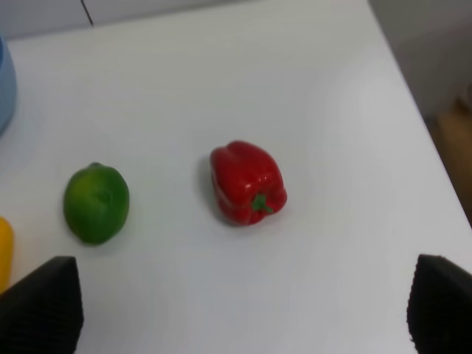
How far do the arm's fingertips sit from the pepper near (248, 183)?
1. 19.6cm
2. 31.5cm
2
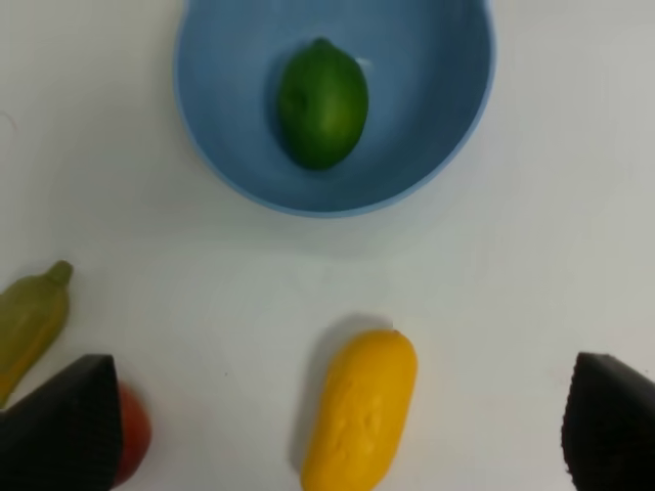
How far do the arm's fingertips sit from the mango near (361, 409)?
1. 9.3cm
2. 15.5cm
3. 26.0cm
3
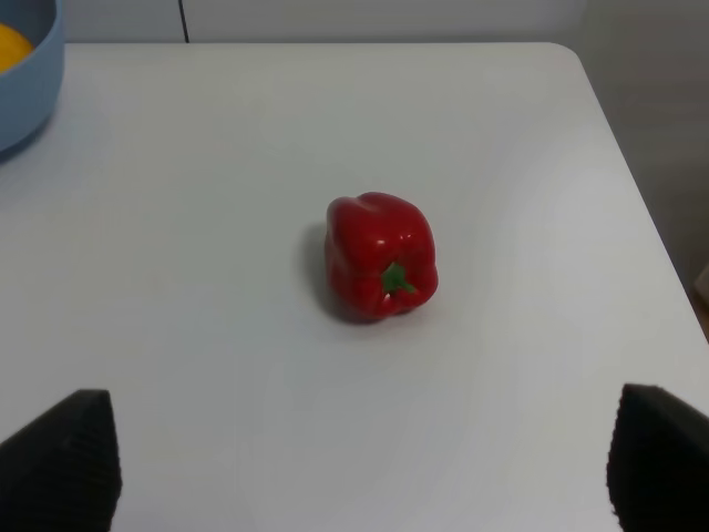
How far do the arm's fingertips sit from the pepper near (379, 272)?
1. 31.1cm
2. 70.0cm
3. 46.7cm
1
